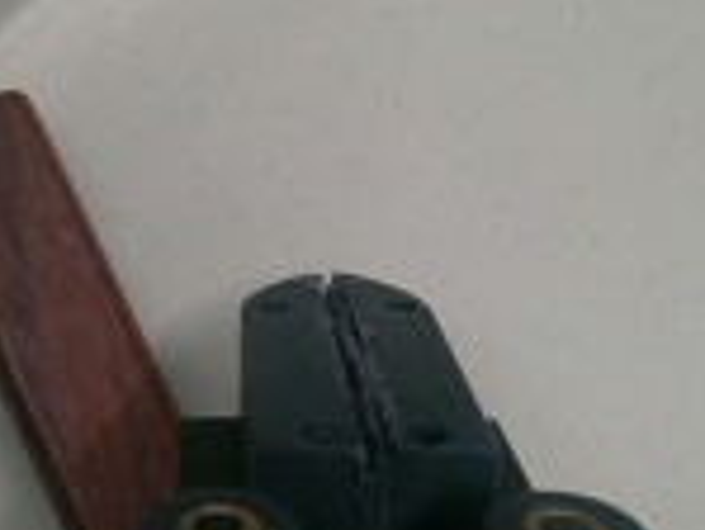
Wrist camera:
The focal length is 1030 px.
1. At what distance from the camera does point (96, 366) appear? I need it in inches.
4.2
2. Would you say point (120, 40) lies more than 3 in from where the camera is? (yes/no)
Yes.
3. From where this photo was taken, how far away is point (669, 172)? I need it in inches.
5.5
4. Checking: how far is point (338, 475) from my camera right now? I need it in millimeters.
76
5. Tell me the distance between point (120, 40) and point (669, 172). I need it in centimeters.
7.3
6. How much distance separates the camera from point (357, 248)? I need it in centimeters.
12.4
